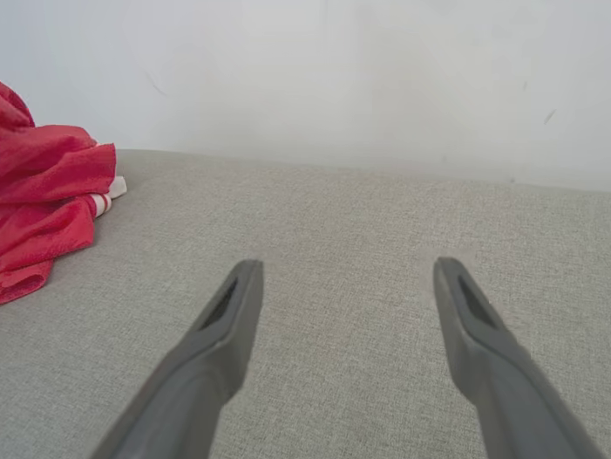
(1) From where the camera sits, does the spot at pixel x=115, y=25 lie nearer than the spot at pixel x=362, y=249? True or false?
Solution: False.
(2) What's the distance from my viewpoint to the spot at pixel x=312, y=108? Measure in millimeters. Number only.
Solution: 577
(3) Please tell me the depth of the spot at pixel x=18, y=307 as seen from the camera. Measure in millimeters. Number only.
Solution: 354
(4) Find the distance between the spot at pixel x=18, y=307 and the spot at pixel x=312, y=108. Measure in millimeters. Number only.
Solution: 390
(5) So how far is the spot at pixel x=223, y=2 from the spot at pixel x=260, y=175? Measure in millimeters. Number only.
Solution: 245
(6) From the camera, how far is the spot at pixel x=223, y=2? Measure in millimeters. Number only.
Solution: 536
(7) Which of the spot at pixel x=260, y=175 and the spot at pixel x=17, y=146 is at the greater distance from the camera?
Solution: spot at pixel x=260, y=175
